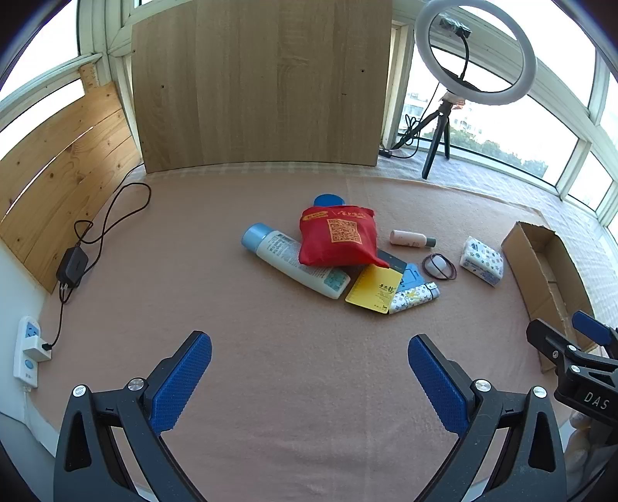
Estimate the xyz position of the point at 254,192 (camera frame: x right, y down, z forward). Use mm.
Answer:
(-99, -125, 400)

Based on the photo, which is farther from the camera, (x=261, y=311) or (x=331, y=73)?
(x=331, y=73)

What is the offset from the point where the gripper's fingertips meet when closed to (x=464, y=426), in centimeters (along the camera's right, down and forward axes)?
(5.0, 1.8, -7.9)

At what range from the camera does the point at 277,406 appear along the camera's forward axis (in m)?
0.203

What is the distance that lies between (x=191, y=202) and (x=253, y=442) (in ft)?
1.271

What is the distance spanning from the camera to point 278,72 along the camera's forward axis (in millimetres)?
342

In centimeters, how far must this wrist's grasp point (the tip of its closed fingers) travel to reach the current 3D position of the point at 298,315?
13.7

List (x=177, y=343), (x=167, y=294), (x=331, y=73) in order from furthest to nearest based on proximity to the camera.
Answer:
(x=331, y=73) → (x=167, y=294) → (x=177, y=343)

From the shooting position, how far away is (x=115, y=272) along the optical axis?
28.6cm

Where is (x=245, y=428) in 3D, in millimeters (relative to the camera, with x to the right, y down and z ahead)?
(-63, 160, 186)

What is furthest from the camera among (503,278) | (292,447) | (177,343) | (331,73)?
(331,73)

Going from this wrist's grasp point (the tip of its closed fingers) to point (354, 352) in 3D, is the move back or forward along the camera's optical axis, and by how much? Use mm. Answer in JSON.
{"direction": "forward", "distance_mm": 109}

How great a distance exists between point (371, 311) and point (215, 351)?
183 millimetres

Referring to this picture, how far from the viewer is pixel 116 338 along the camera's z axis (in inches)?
8.85

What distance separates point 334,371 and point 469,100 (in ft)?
1.853

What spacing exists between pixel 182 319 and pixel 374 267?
0.248 metres

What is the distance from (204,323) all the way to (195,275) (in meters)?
0.073

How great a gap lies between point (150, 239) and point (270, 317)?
9.86 inches

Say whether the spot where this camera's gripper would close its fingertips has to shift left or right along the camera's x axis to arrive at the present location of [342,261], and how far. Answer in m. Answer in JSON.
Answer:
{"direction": "right", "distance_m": 0.036}

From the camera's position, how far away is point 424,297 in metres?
0.271

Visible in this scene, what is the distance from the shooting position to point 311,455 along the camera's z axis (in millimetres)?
173

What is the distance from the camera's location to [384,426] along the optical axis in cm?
19.0

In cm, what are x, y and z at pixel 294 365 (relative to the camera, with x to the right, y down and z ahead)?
(-1.6, 10.5, 23.0)

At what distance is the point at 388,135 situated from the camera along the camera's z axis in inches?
20.12

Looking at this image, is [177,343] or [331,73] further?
[331,73]

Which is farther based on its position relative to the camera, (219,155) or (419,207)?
(219,155)

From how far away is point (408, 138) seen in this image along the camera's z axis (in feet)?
1.624
